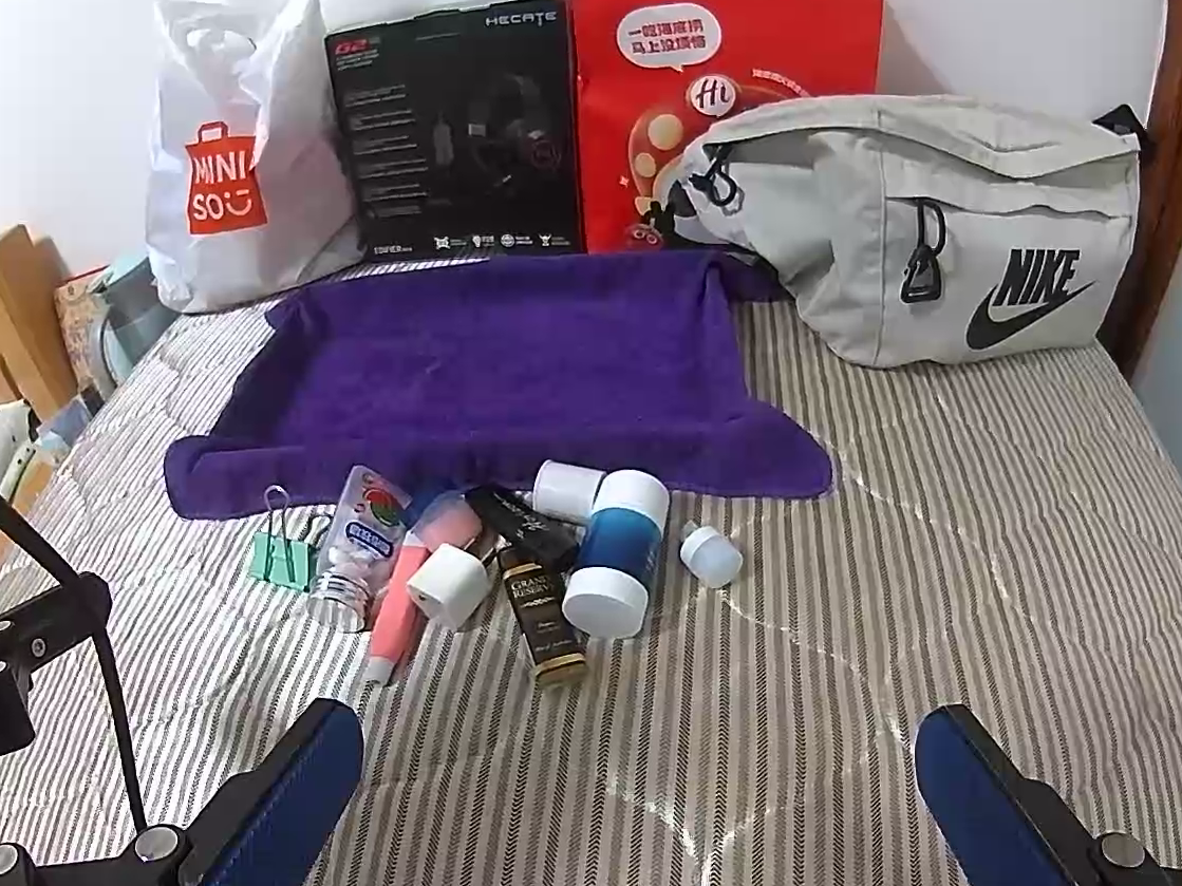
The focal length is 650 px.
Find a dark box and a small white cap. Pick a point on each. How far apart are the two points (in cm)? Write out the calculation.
Dark box: pixel (454, 108), depth: about 43.8 cm
Small white cap: pixel (606, 603), depth: about 27.3 cm
Difference across the image: about 39.6 cm
Depth difference = 43.8 - 27.3 = 16.5 cm
Distance = sqrt(difference across the image^2 + depth difference^2) = sqrt(39.6^2 + 16.5^2) = 42.9 cm
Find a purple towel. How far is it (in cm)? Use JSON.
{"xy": [466, 374], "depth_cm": 42.1}
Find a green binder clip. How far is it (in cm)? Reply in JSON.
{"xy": [284, 560], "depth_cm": 31.3}
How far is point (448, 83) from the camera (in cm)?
42.2
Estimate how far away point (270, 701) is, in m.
0.268
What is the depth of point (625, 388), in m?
0.406
